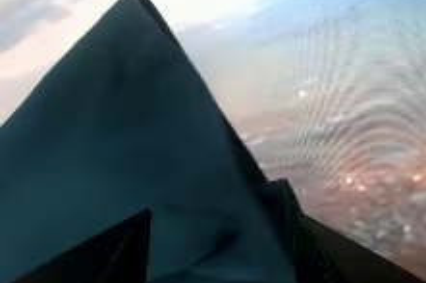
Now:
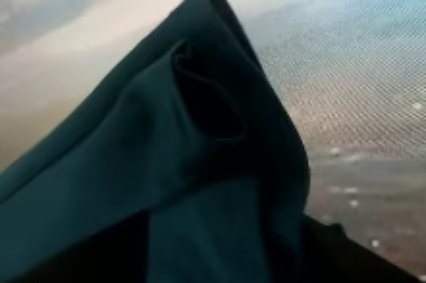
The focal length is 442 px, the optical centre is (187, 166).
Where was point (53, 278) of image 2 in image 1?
on the gripper
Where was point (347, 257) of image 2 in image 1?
on the gripper
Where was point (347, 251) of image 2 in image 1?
on the gripper
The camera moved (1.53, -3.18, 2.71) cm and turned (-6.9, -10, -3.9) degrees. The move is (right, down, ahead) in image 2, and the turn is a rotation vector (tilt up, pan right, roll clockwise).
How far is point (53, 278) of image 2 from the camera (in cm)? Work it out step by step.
In image 1: it moves with the camera, so can't triangulate
Depth ≈ 10.7 cm
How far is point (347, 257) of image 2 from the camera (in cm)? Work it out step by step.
In image 1: it moves with the camera, so can't triangulate
Depth ≈ 11.9 cm
